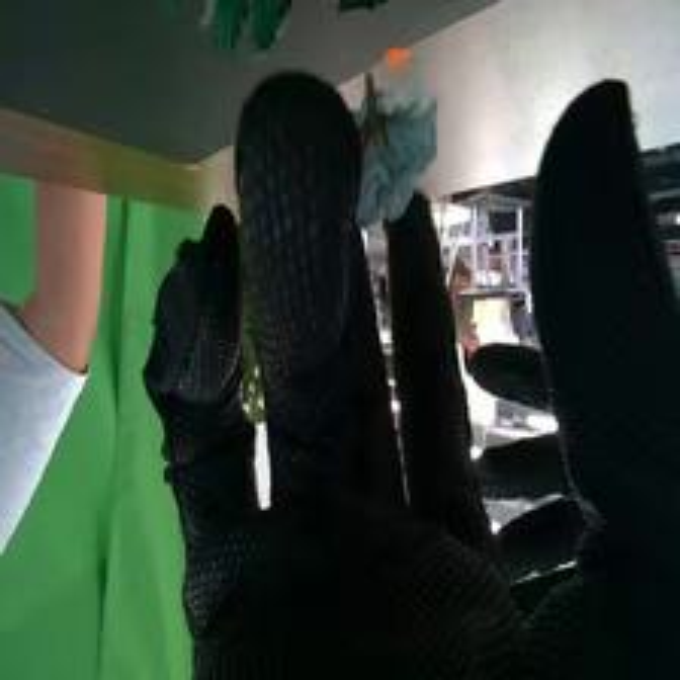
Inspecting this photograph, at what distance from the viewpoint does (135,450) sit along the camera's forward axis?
49.51 inches

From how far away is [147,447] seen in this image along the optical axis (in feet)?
4.125

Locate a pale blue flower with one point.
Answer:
(399, 153)

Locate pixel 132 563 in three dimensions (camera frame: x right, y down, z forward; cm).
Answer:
(-77.8, 46.6, 124.8)

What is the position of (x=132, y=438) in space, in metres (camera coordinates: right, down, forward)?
(-0.782, 0.209, 1.256)

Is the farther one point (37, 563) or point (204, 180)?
point (37, 563)

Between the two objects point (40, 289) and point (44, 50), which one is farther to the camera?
point (40, 289)

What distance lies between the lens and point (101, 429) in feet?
4.011

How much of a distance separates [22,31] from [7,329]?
1.465 feet

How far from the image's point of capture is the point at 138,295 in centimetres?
137.7

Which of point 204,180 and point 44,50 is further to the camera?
point 204,180

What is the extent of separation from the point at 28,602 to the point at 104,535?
211mm

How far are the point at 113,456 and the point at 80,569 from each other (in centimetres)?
22.7

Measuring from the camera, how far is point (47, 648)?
111.4 cm

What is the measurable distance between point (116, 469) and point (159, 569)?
0.262 meters

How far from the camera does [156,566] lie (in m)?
1.275

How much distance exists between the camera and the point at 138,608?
1.255 m

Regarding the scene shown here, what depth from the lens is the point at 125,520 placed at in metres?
1.239
